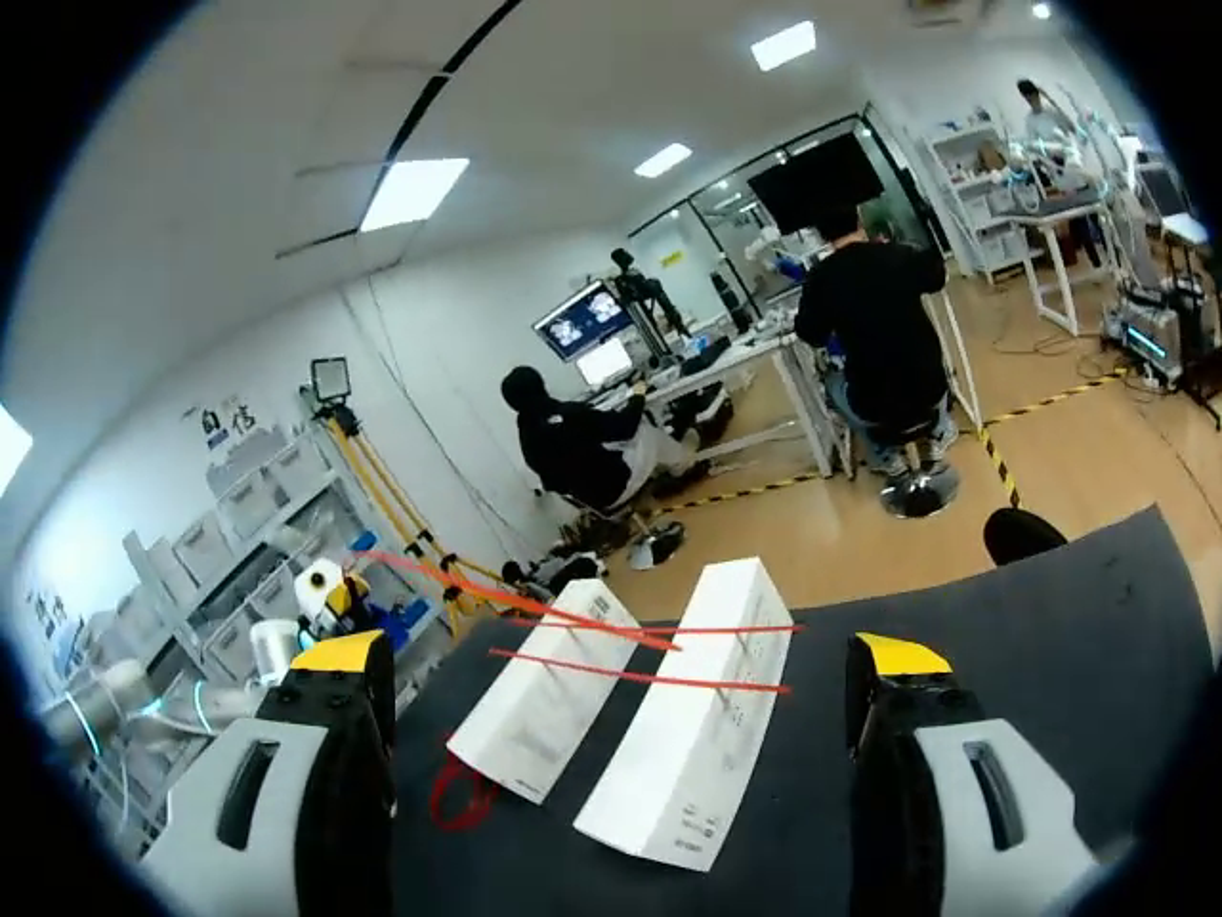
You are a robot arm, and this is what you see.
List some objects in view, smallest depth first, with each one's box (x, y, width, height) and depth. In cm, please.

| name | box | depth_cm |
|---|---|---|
| white box | [575, 558, 217, 313] | 19.5 |
| white box | [447, 579, 193, 225] | 35.9 |
| black television screen | [748, 134, 134, 101] | 124.7 |
| black stool | [871, 399, 89, 119] | 129.7 |
| white box | [267, 439, 61, 62] | 144.2 |
| white desk | [596, 332, 246, 146] | 177.7 |
| yellow tripod | [323, 413, 181, 223] | 207.9 |
| computer monitor | [533, 281, 99, 80] | 235.2 |
| computer monitor | [575, 338, 57, 50] | 254.8 |

